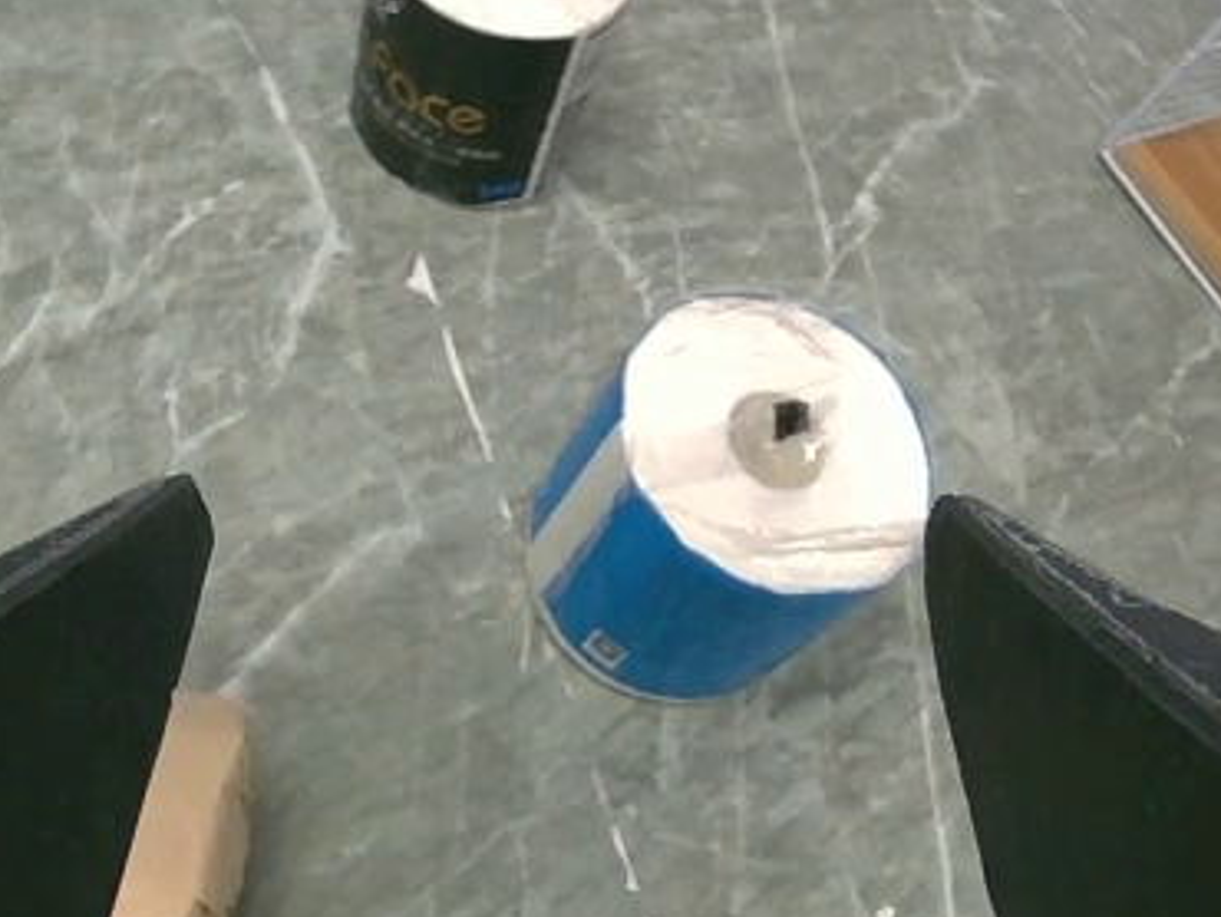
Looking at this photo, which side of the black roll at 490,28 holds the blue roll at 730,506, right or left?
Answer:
right
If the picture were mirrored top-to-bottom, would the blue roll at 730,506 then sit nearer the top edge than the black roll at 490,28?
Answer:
yes
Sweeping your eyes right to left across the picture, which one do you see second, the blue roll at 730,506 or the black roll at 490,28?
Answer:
the black roll
